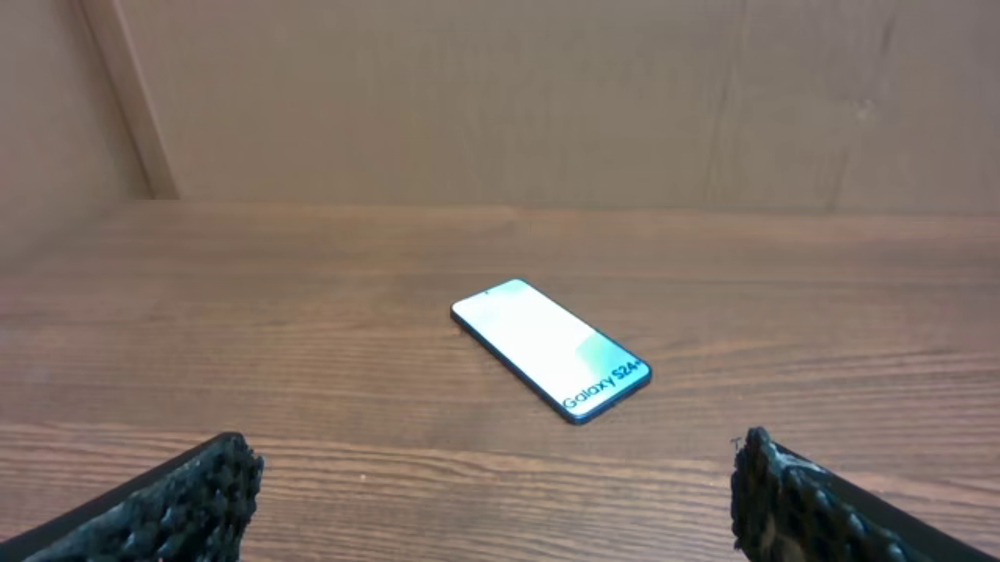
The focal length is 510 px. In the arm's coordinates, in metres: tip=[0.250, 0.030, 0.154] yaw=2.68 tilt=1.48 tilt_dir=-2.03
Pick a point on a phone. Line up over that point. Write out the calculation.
Phone: pixel (582, 372)
Where the gripper would land: below the picture
Error right in the picture ~ 0.054 m
Error up in the picture ~ 0.203 m
Picture right, in the arm's axes = (cos(yaw), sin(yaw)) = (cos(2.68), sin(2.68)) = (-0.895, 0.445)
Picture up, in the arm's axes = (-sin(yaw), cos(yaw)) = (-0.445, -0.895)
Move = error right * picture right + error up * picture up = 0.054 * (-0.895, 0.445) + 0.203 * (-0.445, -0.895) = (-0.139, -0.158) m
New position = tip + move = (0.250, 0.030) + (-0.139, -0.158) = (0.111, -0.128) m
Length of the move = sqrt((-0.139)**2 + (-0.158)**2) = 0.210 m
Lined up before moving (within 0.02 m)? 0.210 >= 0.02, so no
